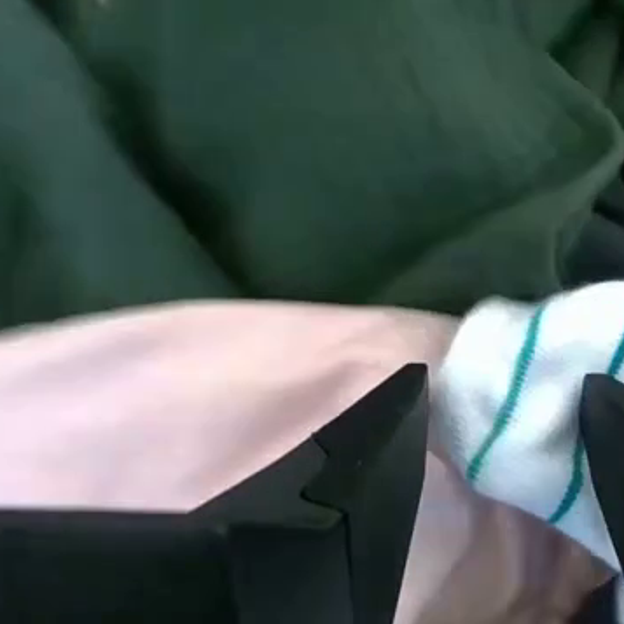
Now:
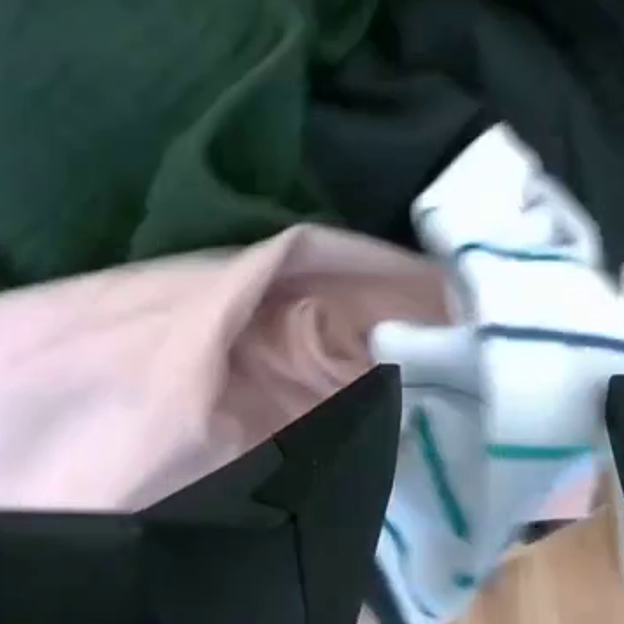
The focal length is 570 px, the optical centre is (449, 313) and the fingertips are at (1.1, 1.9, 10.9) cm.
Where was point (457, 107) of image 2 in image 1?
out of view
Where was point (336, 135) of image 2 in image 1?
[598, 238]
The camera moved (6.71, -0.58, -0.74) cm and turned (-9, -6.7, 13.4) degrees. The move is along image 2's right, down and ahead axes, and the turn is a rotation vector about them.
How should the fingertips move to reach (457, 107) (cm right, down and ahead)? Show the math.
Same point in image 1: out of view, so can't triangulate
Depth ≈ 13.8 cm
Right of the camera = (x - centre x) · depth / focal length = (457 - 449) · 13.8 / 570 = 0.2 cm
Down from the camera = (y - centre y) · depth / focal length = (107 - 313) · 13.8 / 570 = -5.0 cm
Offset = (right, down, depth) - fingertips = (0.2, -5.0, 13.8) - (1.1, 1.9, 10.9) = (-0.9, -6.9, 2.9) cm
If I closed now, would that point be between the fingertips? no
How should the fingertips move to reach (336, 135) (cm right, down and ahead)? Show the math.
Same point in image 1: (598, 238)
Lens distortion: small
With the camera's turn undone = (598, 238) rotated by (9, 6.7, -13.4) degrees = (644, 96)
Disparity in x = 644 - 336 = 308 px
Pixels from centre = 644 - 449 = 195 px
Depth = (focal length · move right - pixels from centre · move ahead) / disparity = (570 · 6.71 - 195 · (-0.74)) / 308 = (3824.7 - (-144.3)) / 308 = 3969 / 308 = 12.9 cm
Right of the camera = (x - centre x) · depth / focal length = (336 - 449) · 12.9 / 570 = -2.6 cm
Down from the camera = (y - centre y) · depth / focal length = (135 - 313) · 12.9 / 570 = -4.0 cm
Offset = (right, down, depth) - fingertips = (-2.6, -4.0, 12.9) - (1.1, 1.9, 10.9) = (-3.7, -5.9, 2.0) cm
If I closed now, would that point be between the fingertips? no
